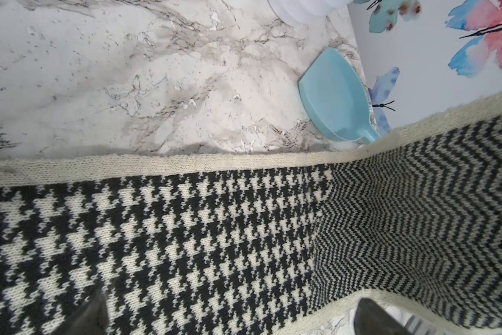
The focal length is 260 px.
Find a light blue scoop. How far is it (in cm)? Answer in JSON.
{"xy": [333, 98], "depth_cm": 41.4}
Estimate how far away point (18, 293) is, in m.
0.17
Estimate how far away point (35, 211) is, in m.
0.18
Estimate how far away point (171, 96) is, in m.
0.25
